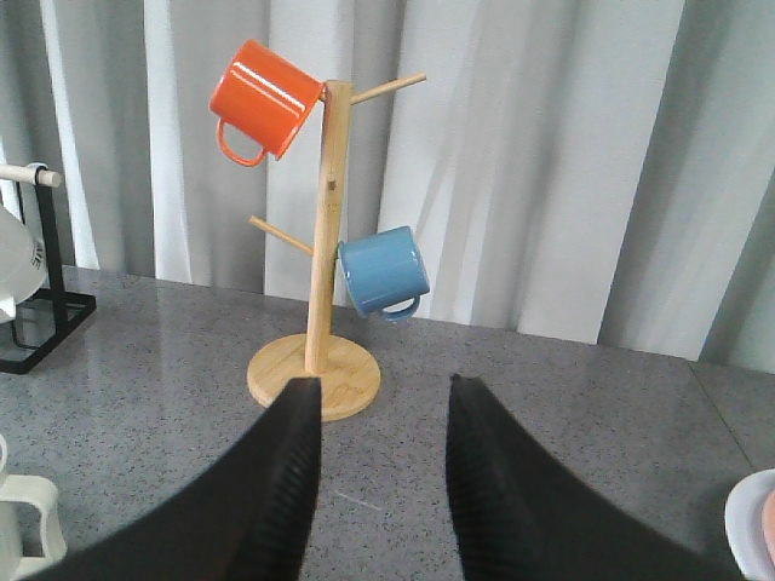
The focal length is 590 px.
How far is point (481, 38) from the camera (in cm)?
57.8
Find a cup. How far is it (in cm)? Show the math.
Pixel: (264, 97)
Edge pixels: (218, 84), (296, 133)
Size in the image = sqrt((296 - 218)^2 + (133 - 84)^2) = 92 px
Actual size ≈ 6.9 cm
Depth = focal length * actual size / size in the image = 590 * 6.9 / 92 = 44.2 cm
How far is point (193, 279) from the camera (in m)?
0.747
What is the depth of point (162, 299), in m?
0.707
